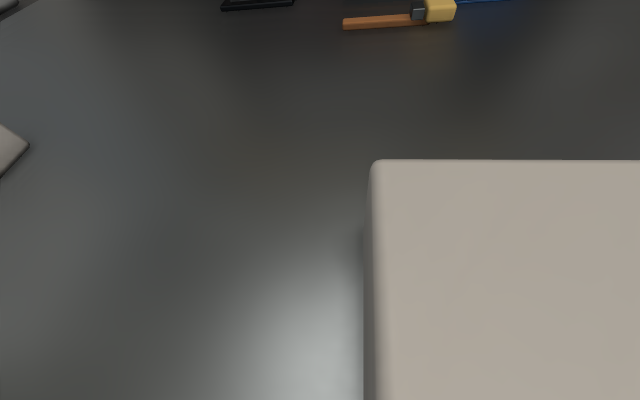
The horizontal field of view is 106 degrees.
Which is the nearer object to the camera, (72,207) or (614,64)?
(72,207)

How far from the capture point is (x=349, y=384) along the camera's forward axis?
0.175m

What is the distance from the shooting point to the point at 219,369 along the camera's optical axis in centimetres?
18.8

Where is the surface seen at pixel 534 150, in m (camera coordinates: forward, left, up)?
(0.273, -0.240, 0.055)

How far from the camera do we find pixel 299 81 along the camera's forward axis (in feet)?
1.293

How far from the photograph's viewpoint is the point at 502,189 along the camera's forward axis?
0.448ft

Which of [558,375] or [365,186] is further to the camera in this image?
[365,186]

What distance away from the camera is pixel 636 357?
92mm

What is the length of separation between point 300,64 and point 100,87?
0.372 metres

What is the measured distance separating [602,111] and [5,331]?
671 mm

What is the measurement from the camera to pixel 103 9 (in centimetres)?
69.1

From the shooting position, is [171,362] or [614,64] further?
[614,64]

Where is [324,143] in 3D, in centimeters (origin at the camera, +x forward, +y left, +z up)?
(31.1, -0.6, 7.2)

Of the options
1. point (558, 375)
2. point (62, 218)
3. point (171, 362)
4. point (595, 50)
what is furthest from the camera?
point (595, 50)

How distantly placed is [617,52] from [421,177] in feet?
1.543

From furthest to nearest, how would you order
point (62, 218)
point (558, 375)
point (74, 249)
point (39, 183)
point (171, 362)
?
point (39, 183) → point (62, 218) → point (74, 249) → point (171, 362) → point (558, 375)

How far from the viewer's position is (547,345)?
9.7 centimetres

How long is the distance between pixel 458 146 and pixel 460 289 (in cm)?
22.7

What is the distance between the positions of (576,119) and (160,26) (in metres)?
0.810

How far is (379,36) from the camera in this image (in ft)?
1.473

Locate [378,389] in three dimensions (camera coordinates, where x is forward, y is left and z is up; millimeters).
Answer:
(97, -23, -76)

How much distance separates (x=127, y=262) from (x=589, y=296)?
0.342 metres

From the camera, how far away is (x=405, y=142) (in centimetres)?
29.9
